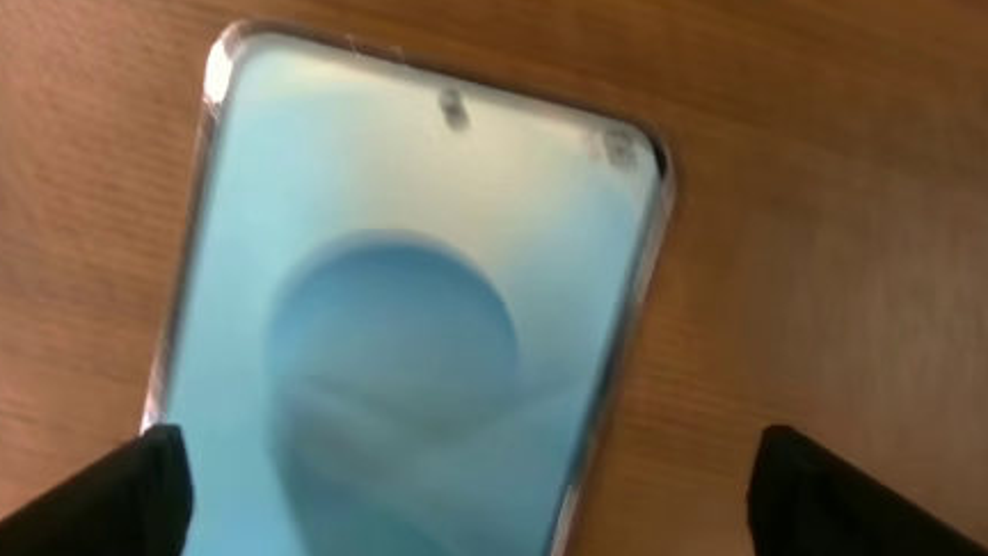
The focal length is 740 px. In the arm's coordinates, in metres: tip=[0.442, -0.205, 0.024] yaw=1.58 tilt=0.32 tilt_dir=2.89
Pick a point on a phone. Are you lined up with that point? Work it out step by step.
Phone: at (410, 316)
Where the gripper would land: (457, 370)
Error right in the picture ~ -0.008 m
Error up in the picture ~ 0.010 m
Picture right, in the arm's axes = (cos(yaw), sin(yaw)) = (cos(1.58), sin(1.58)) = (-0.009, 1.000)
Picture up, in the arm's axes = (-sin(yaw), cos(yaw)) = (-1.000, -0.009)
Move = error right * picture right + error up * picture up = -0.008 * (-0.009, 1.000) + 0.010 * (-1.000, -0.009) = (-0.010, -0.008) m
Goal = tip + move = (0.442, -0.205) + (-0.010, -0.008) = (0.432, -0.213) m
Distance to move = sqrt((-0.010)**2 + (-0.008)**2) = 0.013 m
Lined up (within 0.02 m)? 0.013 < 0.02, so yes
